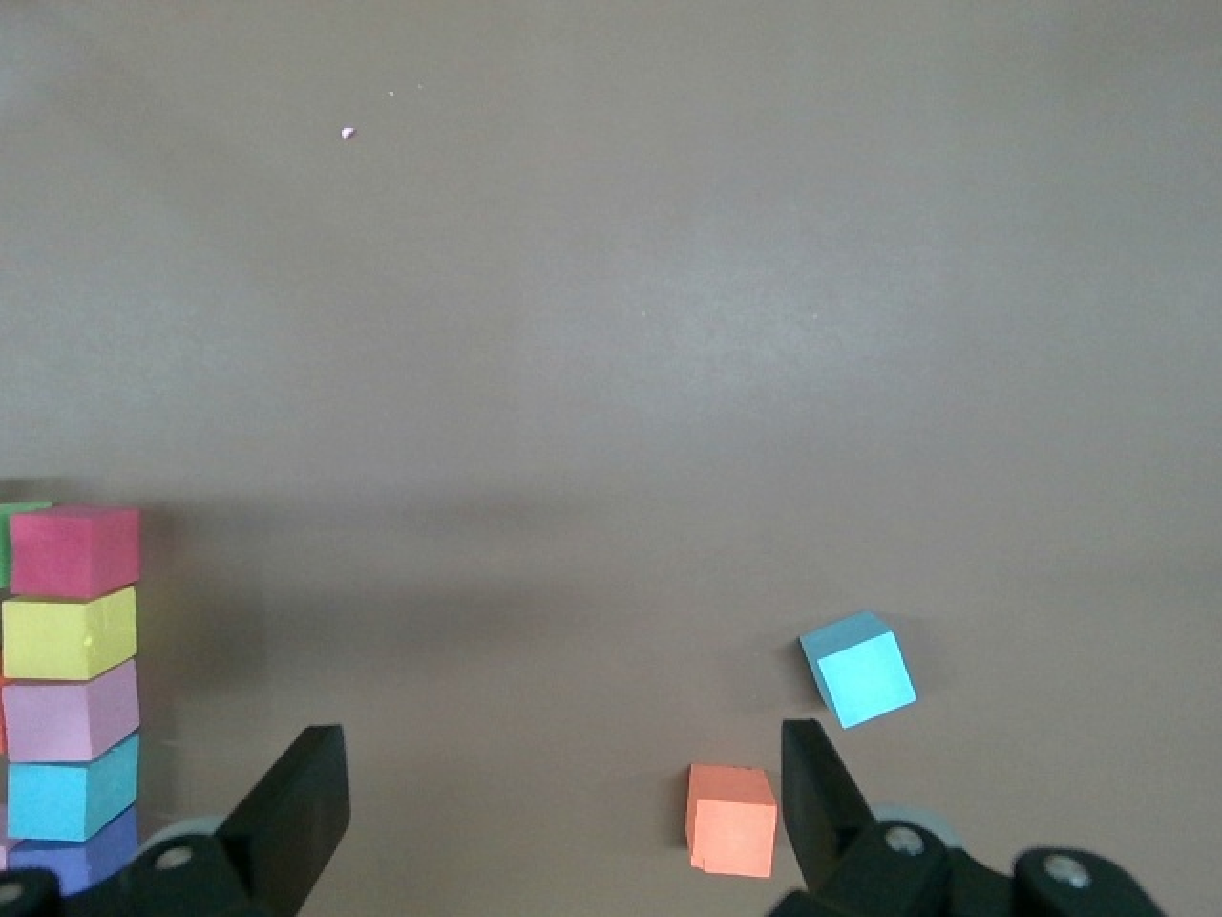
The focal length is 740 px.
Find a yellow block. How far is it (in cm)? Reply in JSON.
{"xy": [58, 639], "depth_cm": 54.8}
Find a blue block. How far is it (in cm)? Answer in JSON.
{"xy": [854, 658], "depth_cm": 56.0}
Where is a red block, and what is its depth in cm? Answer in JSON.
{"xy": [73, 553], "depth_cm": 54.3}
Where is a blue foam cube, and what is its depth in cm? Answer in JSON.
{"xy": [83, 864], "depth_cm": 56.4}
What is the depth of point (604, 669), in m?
0.612
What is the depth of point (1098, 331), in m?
0.589
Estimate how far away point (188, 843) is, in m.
0.105
